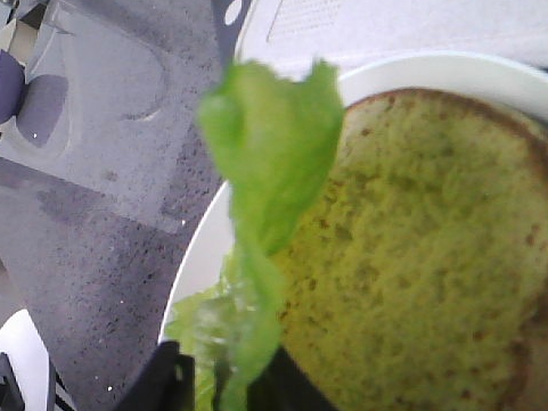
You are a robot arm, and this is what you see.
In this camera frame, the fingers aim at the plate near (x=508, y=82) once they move up.
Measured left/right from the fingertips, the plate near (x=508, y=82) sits 7 centimeters to the right.
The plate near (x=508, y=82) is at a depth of 14 centimeters.
